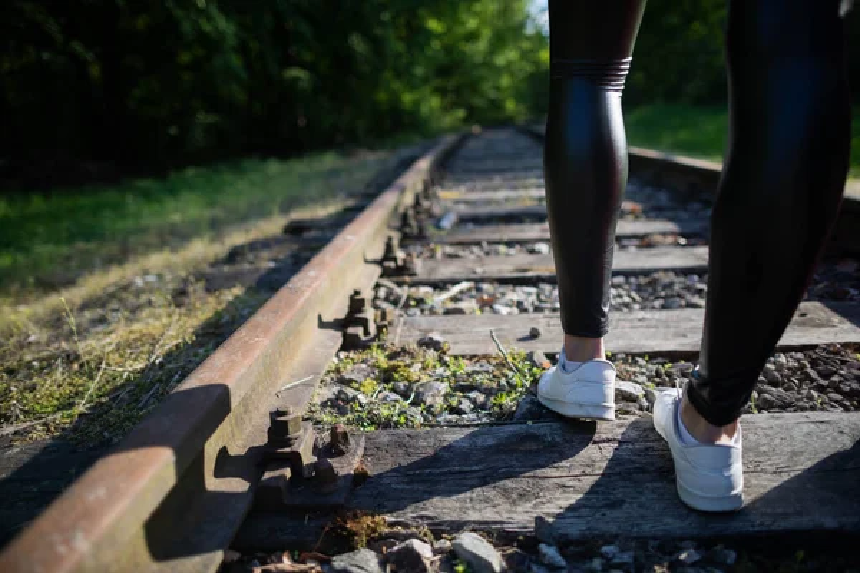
What's the distance to point <771, 168> from the camera position (cm)? Answer: 86.2 cm
What distance is point <572, 209> from the camera at (cm)? Answer: 108.4 cm
Find the depth of the white sneaker near <701, 461>. [cm] Answer: 95.8 cm
depth from camera for point <723, 453>
[cm] Answer: 95.7 cm
I'd like to know the distance between point <723, 453> and the white sneaker near <701, 461>. [cm] Answer: 2.6 cm
Depth of point <301, 456> from the viewer (cm)? Answer: 103.6 cm
